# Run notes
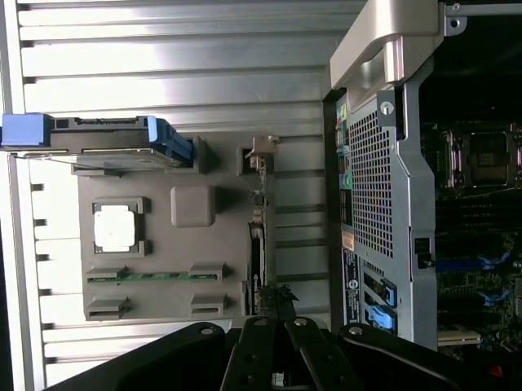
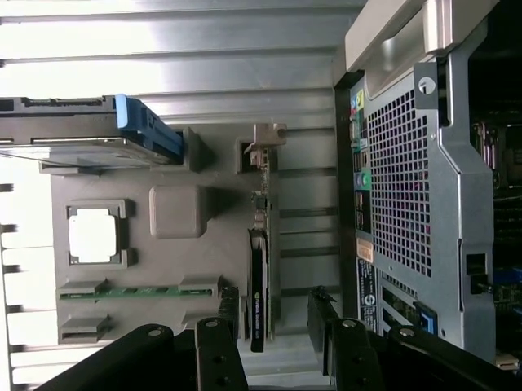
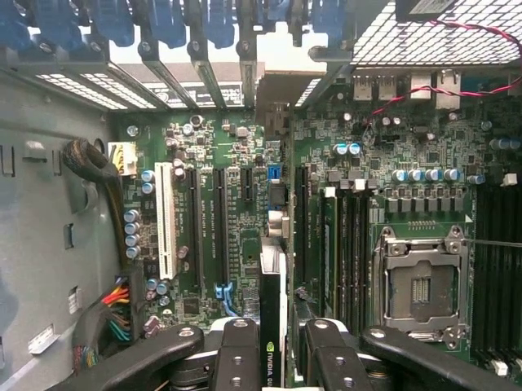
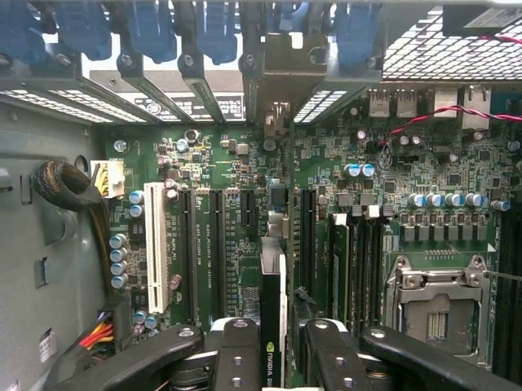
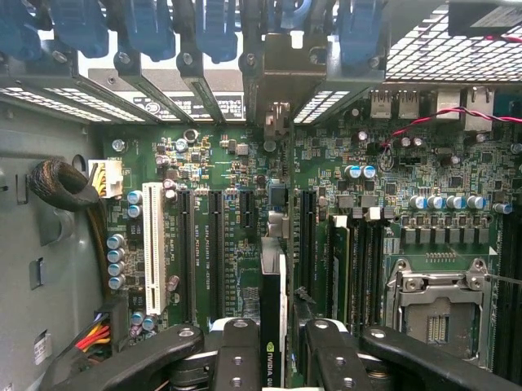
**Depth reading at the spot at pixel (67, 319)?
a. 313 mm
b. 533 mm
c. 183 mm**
c.

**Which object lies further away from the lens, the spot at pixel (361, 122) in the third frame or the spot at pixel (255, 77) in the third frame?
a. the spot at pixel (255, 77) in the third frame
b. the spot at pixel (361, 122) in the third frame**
b.

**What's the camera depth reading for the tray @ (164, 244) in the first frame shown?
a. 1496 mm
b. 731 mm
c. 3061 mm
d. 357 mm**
d.

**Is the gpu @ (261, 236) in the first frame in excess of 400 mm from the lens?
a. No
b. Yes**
a.

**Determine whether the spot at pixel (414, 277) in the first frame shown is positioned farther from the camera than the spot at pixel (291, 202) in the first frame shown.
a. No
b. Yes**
a.

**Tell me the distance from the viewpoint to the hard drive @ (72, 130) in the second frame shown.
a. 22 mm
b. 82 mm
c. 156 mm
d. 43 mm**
c.

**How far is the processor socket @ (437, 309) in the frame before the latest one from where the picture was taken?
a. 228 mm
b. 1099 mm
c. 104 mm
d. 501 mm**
a.

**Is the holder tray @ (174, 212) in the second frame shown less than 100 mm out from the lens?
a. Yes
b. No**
b.

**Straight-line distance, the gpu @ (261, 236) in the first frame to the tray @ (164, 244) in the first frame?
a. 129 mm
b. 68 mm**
a.

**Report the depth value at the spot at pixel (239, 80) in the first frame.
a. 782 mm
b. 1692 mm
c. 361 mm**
c.

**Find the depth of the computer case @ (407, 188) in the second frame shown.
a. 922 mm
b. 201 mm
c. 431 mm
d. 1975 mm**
b.

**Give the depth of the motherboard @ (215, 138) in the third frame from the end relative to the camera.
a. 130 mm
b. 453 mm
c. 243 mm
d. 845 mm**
c.

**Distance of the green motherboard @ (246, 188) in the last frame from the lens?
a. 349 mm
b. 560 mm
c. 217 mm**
c.

